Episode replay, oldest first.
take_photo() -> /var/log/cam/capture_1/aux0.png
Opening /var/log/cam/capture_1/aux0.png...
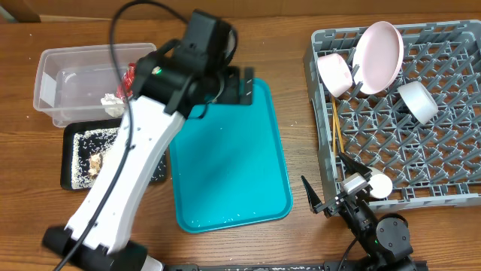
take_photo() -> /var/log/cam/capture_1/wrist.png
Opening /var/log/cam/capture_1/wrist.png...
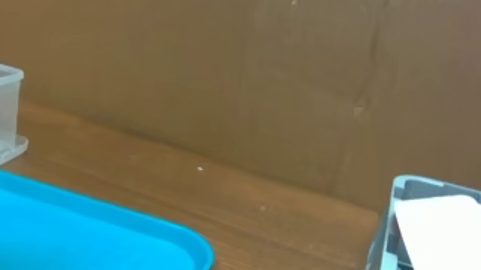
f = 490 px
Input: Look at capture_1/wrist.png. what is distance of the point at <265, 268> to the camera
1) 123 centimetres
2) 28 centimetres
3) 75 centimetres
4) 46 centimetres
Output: 4
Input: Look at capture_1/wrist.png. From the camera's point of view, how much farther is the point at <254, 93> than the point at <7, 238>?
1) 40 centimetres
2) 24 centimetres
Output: 2
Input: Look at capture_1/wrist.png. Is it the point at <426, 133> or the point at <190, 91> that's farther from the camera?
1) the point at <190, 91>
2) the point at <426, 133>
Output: 1
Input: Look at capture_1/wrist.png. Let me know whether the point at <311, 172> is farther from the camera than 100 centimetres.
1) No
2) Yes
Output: 1
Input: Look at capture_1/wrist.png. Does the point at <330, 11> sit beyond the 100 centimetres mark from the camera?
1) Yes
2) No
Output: 2
